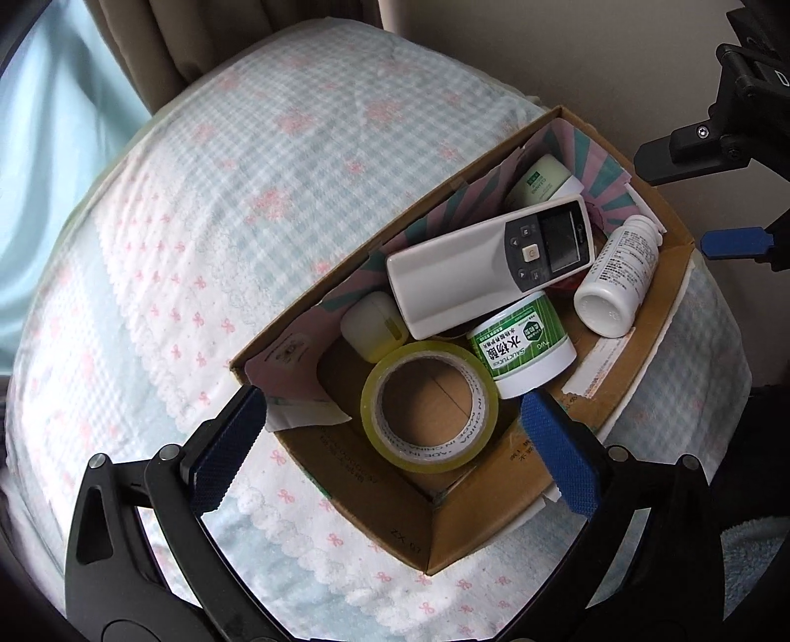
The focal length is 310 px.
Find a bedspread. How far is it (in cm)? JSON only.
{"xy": [198, 222], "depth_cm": 28.7}
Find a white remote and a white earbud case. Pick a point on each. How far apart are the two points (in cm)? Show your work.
White remote: at (474, 272), depth ≈ 18.6 cm
White earbud case: at (371, 326), depth ≈ 20.1 cm
Gap across the image ≈ 7.4 cm
Depth gap = 20.1 − 18.6 = 1.5 cm
Straight-line distance = √(gap across the image² + depth gap²) = √(7.4² + 1.5²) = 7.6 cm
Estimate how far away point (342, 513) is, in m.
0.135
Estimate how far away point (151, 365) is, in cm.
25.3
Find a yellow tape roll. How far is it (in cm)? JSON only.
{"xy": [430, 410], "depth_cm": 23.3}
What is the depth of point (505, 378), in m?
0.192
